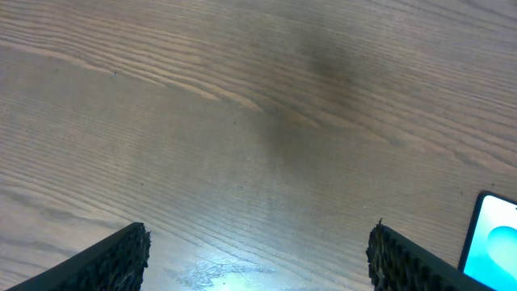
### Give the lateral move that would center the gripper on the phone. I need it in centimeters.
right 25.4 centimetres

### In the gripper's own frame, what's the up/down move from the current aim to the phone (centimeters)?
down 16.3 centimetres

### Along the approach axis only, how far from the fingertips to the phone (centimeters)?
13.6 centimetres

